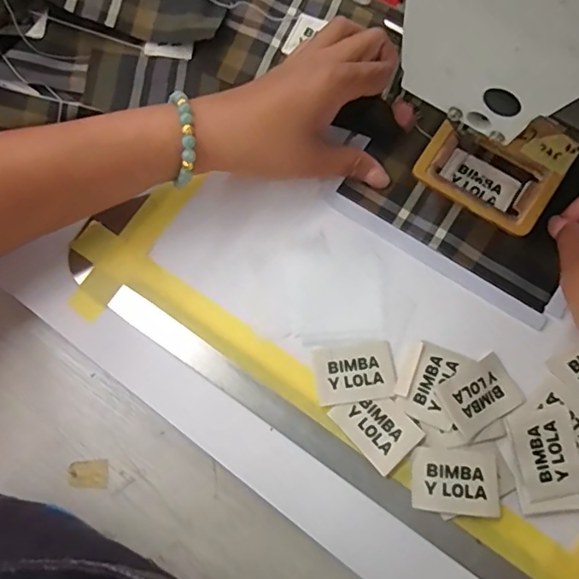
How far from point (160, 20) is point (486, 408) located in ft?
1.133

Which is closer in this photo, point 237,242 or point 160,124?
point 160,124

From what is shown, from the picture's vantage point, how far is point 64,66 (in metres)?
0.363

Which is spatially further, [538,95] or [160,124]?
[160,124]

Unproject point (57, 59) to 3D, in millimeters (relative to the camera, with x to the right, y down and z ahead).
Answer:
(-166, -165, 365)

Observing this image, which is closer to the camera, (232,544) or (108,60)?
(232,544)

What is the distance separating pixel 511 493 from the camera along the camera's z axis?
294 millimetres

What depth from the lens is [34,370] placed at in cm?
35.9

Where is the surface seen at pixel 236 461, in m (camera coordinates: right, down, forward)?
(-0.034, 0.110, 0.326)

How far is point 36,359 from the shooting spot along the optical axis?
1.184 ft

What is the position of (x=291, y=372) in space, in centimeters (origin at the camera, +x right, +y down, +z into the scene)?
(0.1, 5.2, 31.9)

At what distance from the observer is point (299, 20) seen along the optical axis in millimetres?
371

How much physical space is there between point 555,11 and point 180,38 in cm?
27.0

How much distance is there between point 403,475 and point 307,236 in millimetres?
160

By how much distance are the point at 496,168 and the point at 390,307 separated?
120 millimetres

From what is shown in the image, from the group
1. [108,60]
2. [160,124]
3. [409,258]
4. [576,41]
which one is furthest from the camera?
[108,60]

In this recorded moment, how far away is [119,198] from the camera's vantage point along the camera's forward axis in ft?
1.013

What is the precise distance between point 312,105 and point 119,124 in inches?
4.32

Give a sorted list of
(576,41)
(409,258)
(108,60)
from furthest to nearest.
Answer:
(108,60), (409,258), (576,41)

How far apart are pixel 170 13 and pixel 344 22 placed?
13.2cm

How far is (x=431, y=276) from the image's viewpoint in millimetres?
325

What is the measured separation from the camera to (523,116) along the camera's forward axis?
23.5 centimetres

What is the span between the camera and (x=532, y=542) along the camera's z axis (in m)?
0.289
